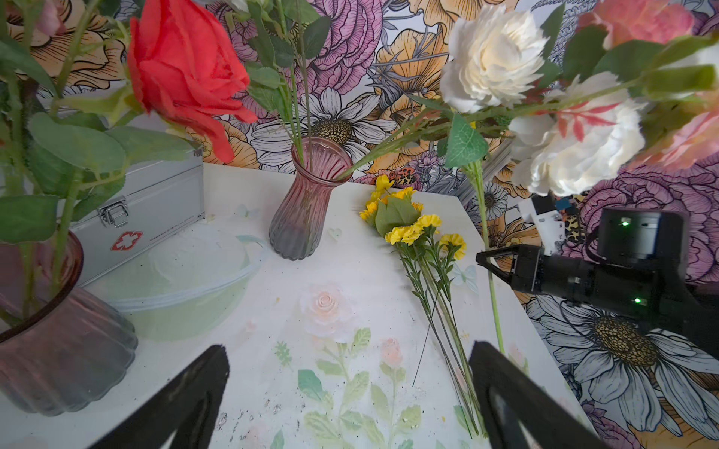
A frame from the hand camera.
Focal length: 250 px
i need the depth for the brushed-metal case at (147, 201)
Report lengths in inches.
Looks like 13.8 inches.

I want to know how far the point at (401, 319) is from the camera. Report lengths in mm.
The point at (401, 319) sits about 521 millimetres away.

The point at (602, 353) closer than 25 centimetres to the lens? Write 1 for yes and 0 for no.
0

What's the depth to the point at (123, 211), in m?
It's roughly 0.325 metres from the lens.

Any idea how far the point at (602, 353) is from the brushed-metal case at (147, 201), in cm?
Best guess: 95.9 centimetres.

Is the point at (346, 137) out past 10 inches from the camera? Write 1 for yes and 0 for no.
1

